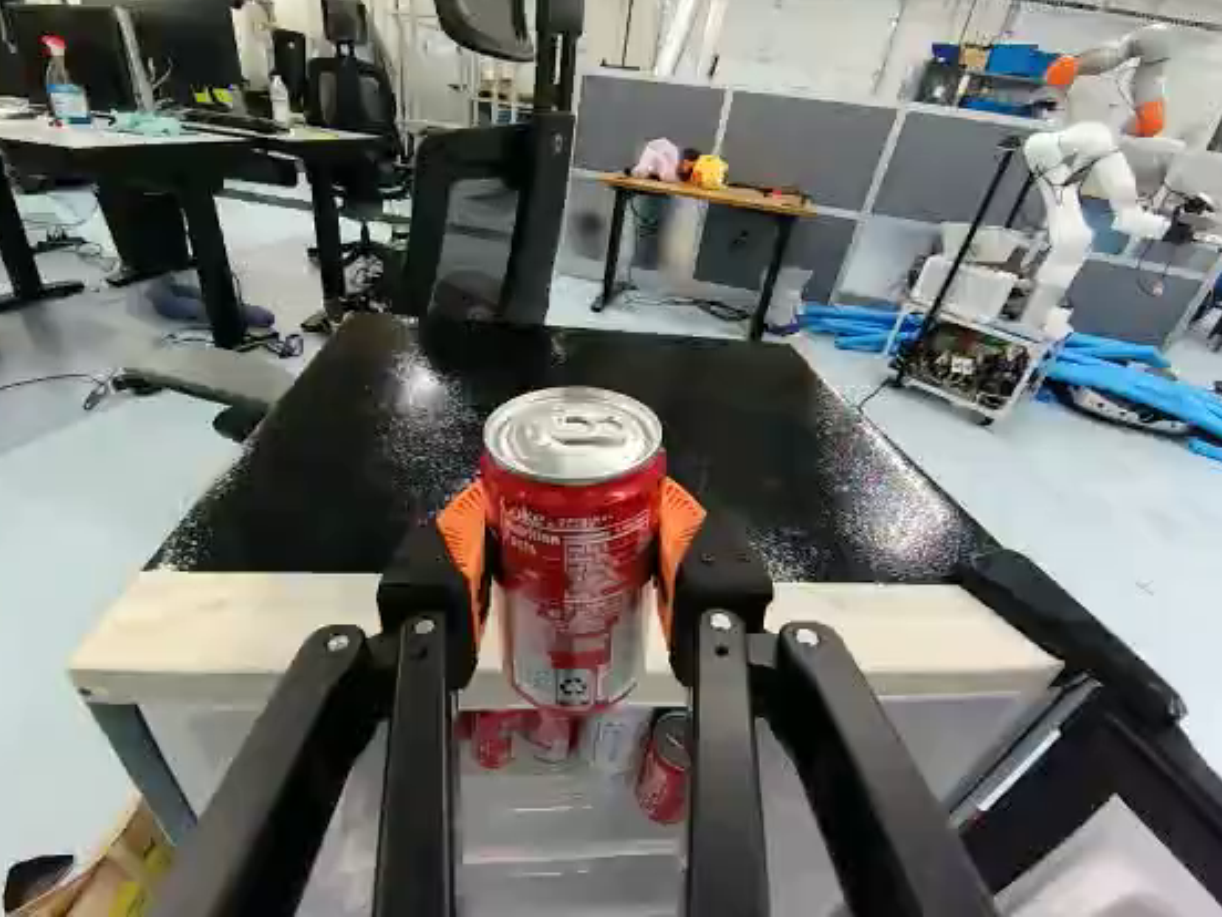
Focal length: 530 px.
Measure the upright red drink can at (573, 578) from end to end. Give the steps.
Actual size ≈ 11.0 cm
Edge pixels: (573, 388), (573, 709)
Size in pixels = 709 - 388 = 321 px
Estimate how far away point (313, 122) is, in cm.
243.9
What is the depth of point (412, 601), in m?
0.126
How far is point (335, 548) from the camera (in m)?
0.267
